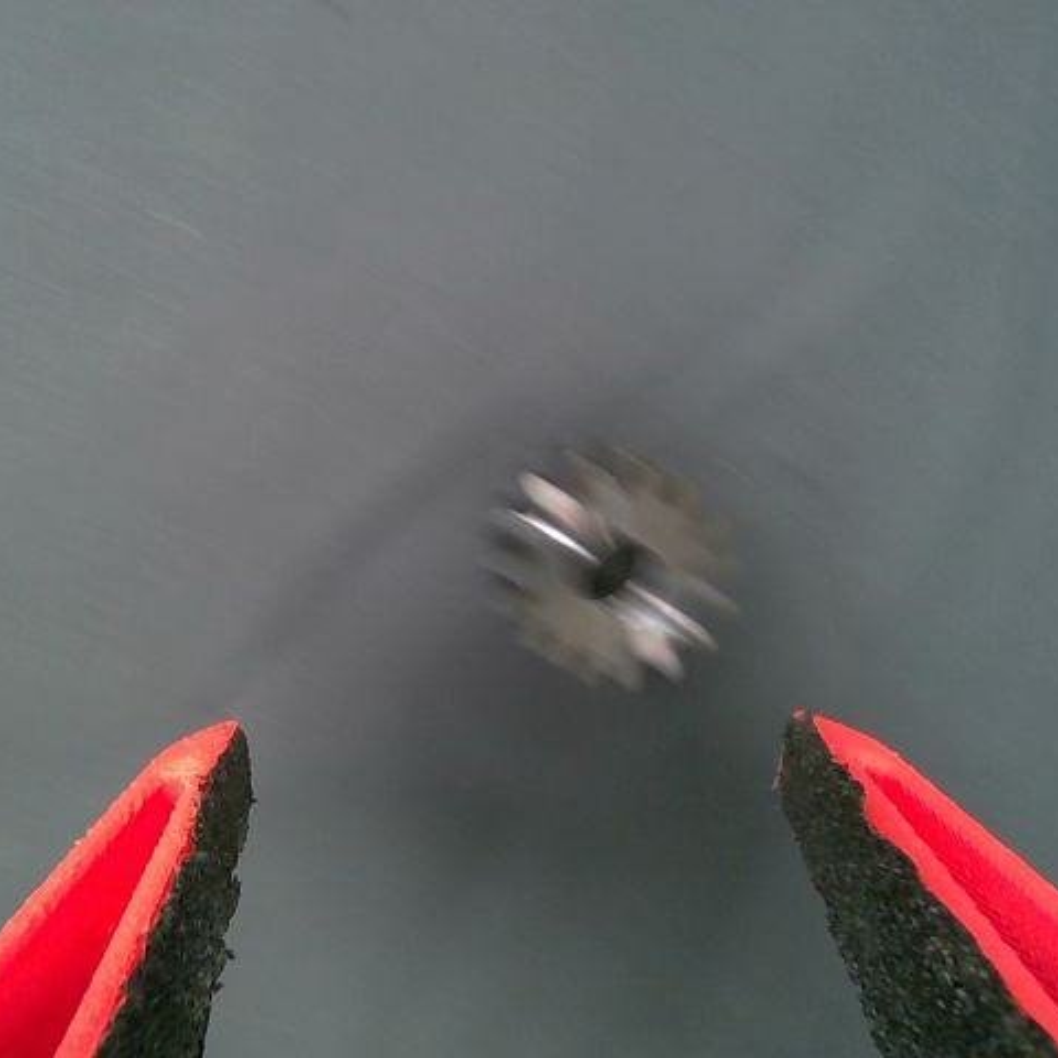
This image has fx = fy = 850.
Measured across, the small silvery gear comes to 5.2cm.
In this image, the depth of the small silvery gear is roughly 17.9cm.
